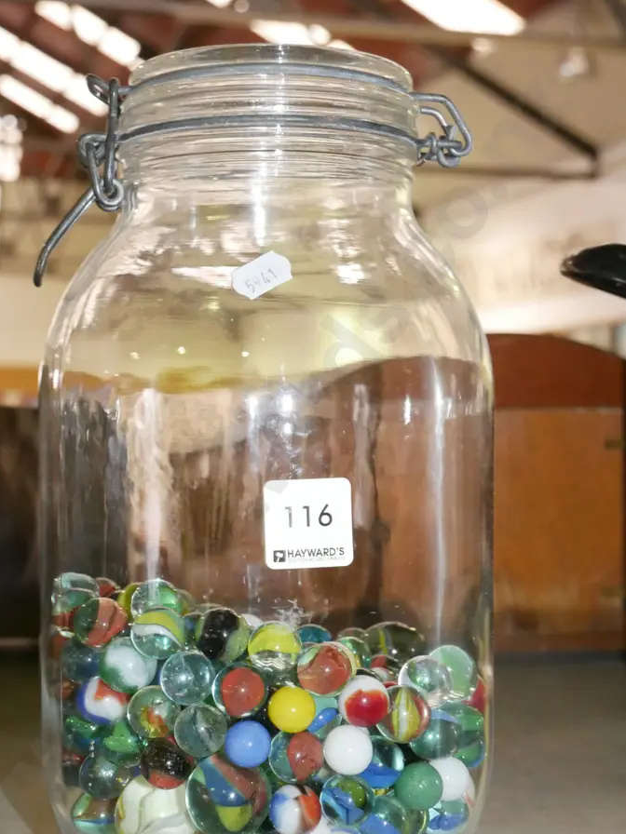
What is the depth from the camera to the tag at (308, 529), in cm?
40.8
